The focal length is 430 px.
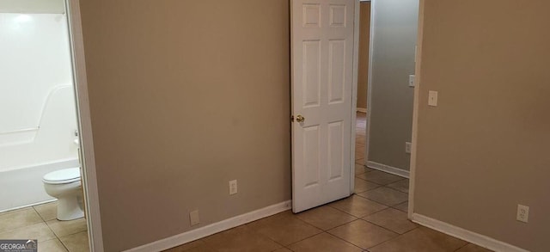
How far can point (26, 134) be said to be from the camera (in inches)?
179

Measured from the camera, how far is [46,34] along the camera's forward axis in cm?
455

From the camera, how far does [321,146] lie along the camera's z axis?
12.5ft

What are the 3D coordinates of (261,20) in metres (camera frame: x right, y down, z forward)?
(-0.10, -0.83, 3.38)

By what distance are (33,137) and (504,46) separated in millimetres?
4471

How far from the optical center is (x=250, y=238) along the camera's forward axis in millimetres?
3303

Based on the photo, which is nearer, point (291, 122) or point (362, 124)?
point (291, 122)

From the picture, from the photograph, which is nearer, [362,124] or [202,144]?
[202,144]

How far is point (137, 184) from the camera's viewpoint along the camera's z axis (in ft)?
9.68

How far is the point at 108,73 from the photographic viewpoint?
107 inches

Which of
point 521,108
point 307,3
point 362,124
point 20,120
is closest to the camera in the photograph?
point 521,108

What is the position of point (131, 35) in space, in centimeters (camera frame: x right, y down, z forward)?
(-92, -58, 275)

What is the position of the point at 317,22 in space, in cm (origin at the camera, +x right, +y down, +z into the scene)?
(35, -85, 354)

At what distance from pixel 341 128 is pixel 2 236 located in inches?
117

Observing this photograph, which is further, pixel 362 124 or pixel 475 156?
pixel 362 124

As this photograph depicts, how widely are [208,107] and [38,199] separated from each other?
2252 millimetres

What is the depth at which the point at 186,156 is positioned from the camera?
3133 millimetres

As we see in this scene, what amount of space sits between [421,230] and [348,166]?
930 millimetres

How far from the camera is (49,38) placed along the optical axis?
4574 millimetres

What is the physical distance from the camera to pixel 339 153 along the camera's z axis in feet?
12.9

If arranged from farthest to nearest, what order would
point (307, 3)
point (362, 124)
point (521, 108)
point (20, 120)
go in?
1. point (362, 124)
2. point (20, 120)
3. point (307, 3)
4. point (521, 108)

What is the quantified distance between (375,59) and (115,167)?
9.97 ft

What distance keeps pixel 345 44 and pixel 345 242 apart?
1670 mm
